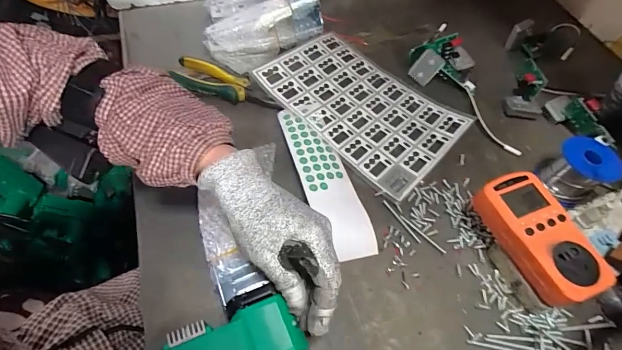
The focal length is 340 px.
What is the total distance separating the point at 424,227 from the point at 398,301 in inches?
3.58

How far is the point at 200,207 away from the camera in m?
0.36

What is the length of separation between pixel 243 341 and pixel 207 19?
1.620 feet

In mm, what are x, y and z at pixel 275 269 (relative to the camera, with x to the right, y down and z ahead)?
(-29, 78, 280)

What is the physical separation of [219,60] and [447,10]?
0.41 m

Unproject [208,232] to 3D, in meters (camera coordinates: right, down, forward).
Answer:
(-0.104, 0.059, 0.345)

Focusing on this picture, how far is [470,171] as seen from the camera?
434 millimetres

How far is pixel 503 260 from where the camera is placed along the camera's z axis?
13.93 inches

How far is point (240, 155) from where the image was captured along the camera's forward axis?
0.982ft

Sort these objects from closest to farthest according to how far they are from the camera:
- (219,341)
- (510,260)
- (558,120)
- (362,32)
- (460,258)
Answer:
(219,341), (510,260), (460,258), (558,120), (362,32)

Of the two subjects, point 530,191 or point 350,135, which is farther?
point 350,135

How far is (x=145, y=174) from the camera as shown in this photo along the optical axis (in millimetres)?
297

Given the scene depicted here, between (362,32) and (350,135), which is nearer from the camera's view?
(350,135)

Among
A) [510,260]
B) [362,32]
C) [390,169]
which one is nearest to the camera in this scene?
[510,260]

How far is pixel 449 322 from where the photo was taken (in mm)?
340

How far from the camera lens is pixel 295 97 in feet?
1.53

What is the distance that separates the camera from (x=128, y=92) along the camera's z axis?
0.29 m

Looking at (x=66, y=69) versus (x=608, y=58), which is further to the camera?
(x=608, y=58)

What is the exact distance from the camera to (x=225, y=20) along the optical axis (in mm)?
523

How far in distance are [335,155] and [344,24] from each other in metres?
0.28

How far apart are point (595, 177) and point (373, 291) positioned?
0.28 meters

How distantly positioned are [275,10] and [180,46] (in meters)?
0.16

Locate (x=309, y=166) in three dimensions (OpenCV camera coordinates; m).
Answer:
(-0.002, -0.010, 0.407)
